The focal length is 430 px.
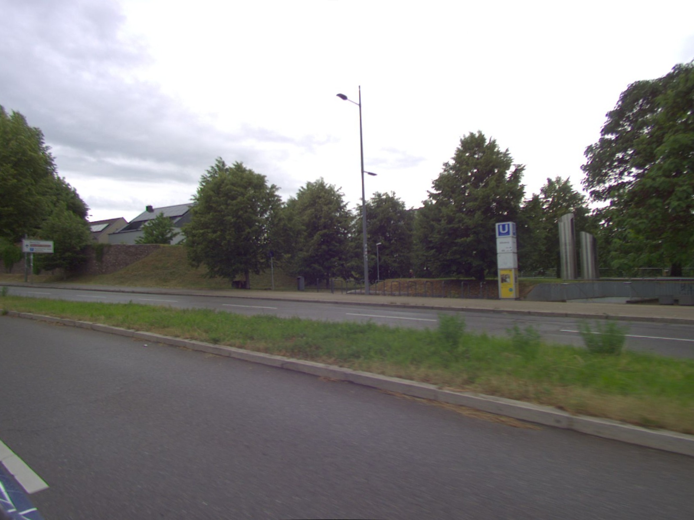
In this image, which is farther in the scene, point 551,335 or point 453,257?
point 453,257

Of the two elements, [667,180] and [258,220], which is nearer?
[667,180]

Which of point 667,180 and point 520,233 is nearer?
point 667,180

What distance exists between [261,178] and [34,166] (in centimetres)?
1483

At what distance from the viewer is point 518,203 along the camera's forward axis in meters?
22.5

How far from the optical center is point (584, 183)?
32258mm

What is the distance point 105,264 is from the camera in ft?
129

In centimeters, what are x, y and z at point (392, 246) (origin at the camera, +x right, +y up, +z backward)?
(434, 125, -4107)

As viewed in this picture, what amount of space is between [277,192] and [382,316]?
20043 millimetres

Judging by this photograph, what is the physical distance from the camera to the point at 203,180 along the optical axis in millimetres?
37842

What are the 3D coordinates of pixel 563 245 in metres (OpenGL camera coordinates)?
(18.22, 1.21, -36.97)

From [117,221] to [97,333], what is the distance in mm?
69562

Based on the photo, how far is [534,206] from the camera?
938 inches

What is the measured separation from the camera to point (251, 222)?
89.2ft

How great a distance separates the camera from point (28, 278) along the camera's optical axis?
4585 centimetres

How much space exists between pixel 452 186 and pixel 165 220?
108 feet

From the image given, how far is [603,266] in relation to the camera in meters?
31.5

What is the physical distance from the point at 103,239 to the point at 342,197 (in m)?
50.0

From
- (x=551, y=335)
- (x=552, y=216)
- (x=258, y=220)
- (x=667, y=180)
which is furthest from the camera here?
(x=552, y=216)

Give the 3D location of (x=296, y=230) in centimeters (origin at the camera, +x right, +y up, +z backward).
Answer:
(-364, 207, -3094)

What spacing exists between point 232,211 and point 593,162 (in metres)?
24.6

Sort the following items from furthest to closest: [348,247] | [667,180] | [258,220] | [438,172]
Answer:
[348,247], [258,220], [438,172], [667,180]

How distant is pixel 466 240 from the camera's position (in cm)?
2235
